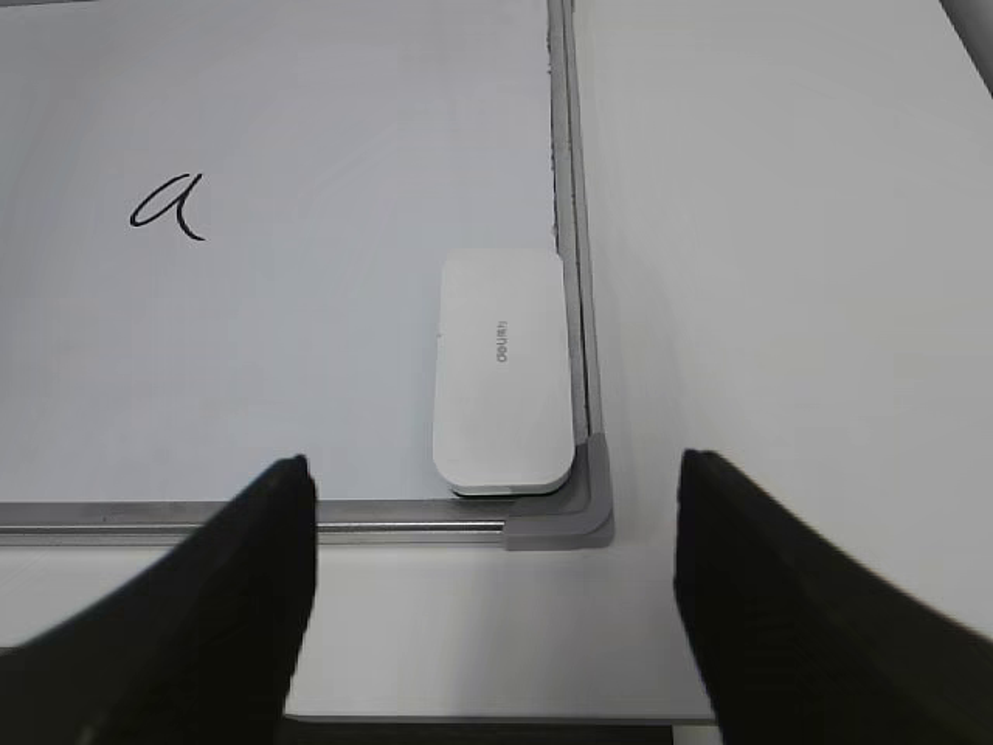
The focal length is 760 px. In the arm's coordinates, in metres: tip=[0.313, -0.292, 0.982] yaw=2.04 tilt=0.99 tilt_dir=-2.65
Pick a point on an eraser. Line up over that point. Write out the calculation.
Eraser: pixel (500, 363)
Spot straight below the gripper: (506, 697)
Error right in the picture ≈ 0.001 m
Error up in the picture ≈ 0.134 m
Picture right, in the arm's axes = (cos(yaw), sin(yaw)) = (cos(2.04), sin(2.04)) = (-0.452, 0.892)
Picture up, in the arm's axes = (-sin(yaw), cos(yaw)) = (-0.892, -0.452)
Move = error right × picture right + error up × picture up = 0.001 × (-0.452, 0.892) + 0.134 × (-0.892, -0.452) = (-0.120, -0.060) m
Goal = tip + move = (0.313, -0.292) + (-0.120, -0.060) = (0.193, -0.352) m
Length of the move = √((-0.120)² + (-0.060)²) = 0.134 m
Lined up before the move (within 0.02 m)? 0.134 ≥ 0.02, so no
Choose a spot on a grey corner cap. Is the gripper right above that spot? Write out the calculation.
Grey corner cap: pixel (582, 520)
Spot straight below the gripper: (506, 697)
Error right in the picture ≈ 0.034 m
Error up in the picture ≈ 0.066 m
Picture right, in the arm's axes = (cos(yaw), sin(yaw)) = (cos(2.04), sin(2.04)) = (-0.452, 0.892)
Picture up, in the arm's axes = (-sin(yaw), cos(yaw)) = (-0.892, -0.452)
Move = error right × picture right + error up × picture up = 0.034 × (-0.452, 0.892) + 0.066 × (-0.892, -0.452) = (-0.074, 0.000) m
Goal = tip + move = (0.313, -0.292) + (-0.074, 0.000) = (0.239, -0.292) m
Length of the move = √((-0.074)² + 0.000²) = 0.074 m
Lined up (within 0.02 m)? 0.074 ≥ 0.02, so no
